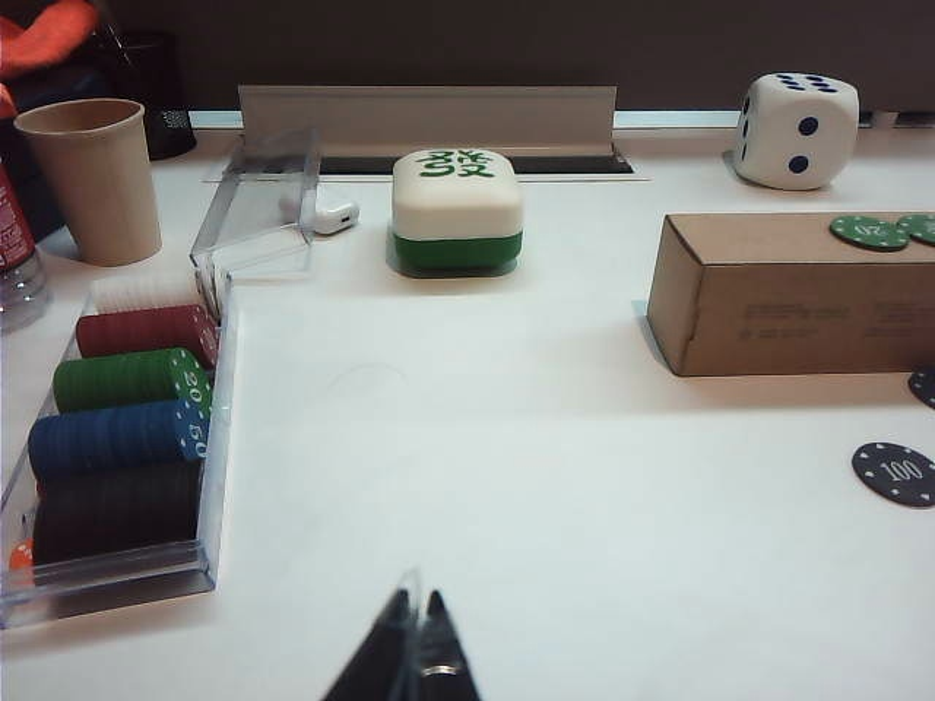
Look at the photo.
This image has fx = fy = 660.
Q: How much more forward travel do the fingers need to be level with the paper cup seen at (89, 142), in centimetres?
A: around 34.7 centimetres
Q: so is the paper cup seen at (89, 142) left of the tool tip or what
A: yes
